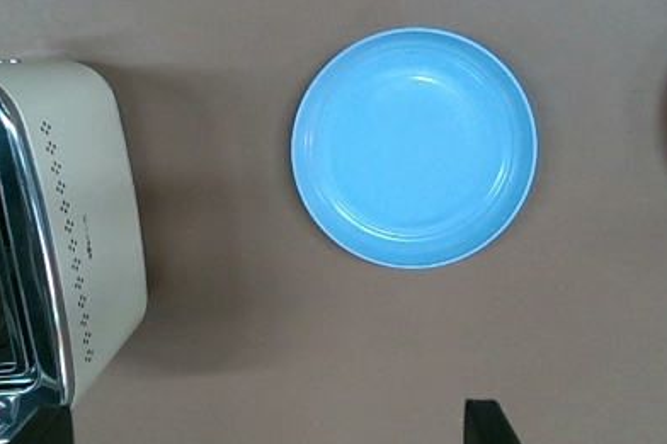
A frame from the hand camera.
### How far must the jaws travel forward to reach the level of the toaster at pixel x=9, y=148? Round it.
About 9 in.

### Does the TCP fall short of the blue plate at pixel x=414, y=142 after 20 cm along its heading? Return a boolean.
true

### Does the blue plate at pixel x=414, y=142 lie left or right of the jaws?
From what I can see, right.

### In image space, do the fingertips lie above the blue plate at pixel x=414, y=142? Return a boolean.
False.

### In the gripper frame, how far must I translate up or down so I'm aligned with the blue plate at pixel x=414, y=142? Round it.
The gripper should go 2 in up.

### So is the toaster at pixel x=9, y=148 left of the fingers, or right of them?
The answer is left.

